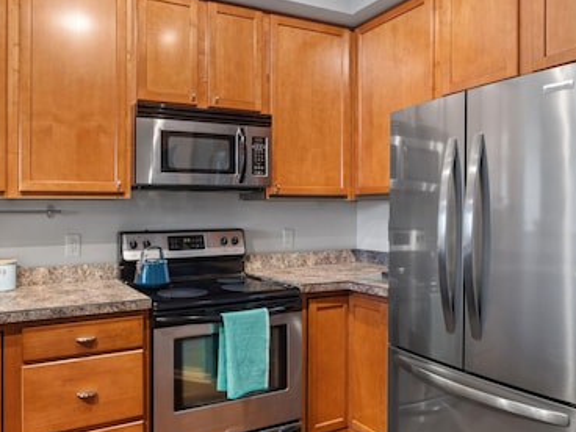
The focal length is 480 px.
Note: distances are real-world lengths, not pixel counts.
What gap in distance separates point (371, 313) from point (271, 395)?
640 millimetres

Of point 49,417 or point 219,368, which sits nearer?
point 49,417

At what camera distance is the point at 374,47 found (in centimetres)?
292

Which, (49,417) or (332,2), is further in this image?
(332,2)

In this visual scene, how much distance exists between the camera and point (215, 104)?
8.21 ft

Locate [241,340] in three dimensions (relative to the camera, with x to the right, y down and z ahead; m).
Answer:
(-0.22, 0.56, 2.17)

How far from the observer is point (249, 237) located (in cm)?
300

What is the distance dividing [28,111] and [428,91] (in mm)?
1959

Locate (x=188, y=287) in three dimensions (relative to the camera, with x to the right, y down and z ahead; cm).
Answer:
(-52, 37, 244)

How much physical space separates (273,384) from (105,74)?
1.70 m

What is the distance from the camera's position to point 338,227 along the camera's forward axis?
3.39 metres

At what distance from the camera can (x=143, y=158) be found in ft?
7.42

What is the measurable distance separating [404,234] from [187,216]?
1.21 m

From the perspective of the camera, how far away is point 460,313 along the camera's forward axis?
6.32ft

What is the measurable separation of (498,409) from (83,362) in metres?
1.54

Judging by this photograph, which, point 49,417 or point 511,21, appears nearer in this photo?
point 49,417

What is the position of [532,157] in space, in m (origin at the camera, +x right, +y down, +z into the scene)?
(0.78, -0.19, 1.72)

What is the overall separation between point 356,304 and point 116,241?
1.32 meters

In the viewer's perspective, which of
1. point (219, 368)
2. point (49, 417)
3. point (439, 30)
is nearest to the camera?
point (49, 417)

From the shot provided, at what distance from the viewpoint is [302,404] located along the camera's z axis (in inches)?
97.7

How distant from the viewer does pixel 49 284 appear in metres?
2.27

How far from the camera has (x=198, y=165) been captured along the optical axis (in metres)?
2.42

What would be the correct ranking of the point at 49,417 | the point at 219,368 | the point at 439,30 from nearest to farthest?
the point at 49,417 < the point at 219,368 < the point at 439,30
